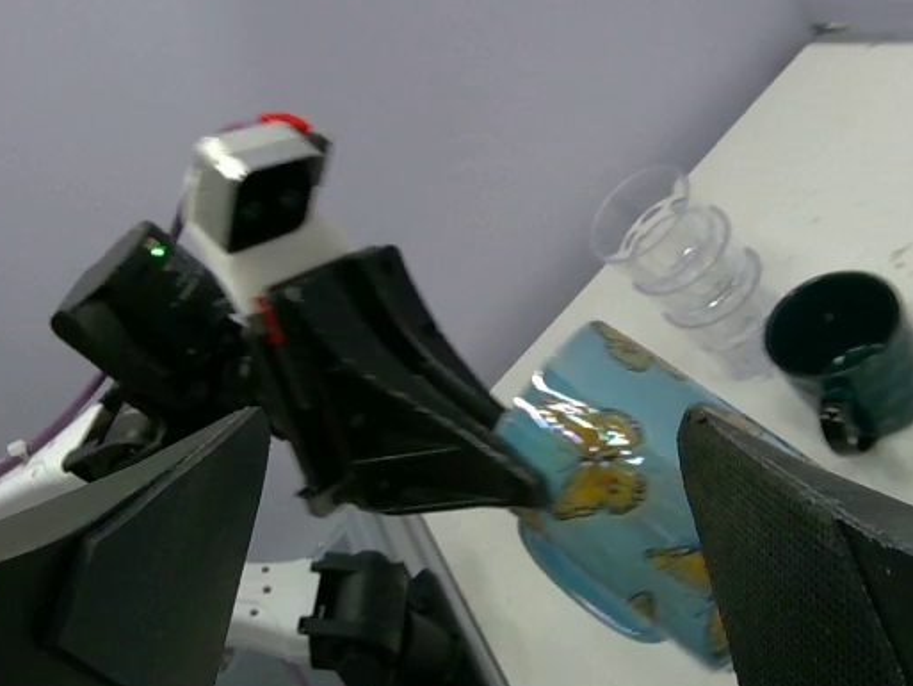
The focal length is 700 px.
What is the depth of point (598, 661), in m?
0.52
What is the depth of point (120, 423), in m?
0.36
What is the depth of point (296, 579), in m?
0.54
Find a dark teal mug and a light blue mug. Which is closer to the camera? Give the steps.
Dark teal mug: at (842, 339), depth ~ 50.1 cm
Light blue mug: at (593, 421), depth ~ 23.6 cm
Compare the depths: 23.6 < 50.1
Closer: light blue mug
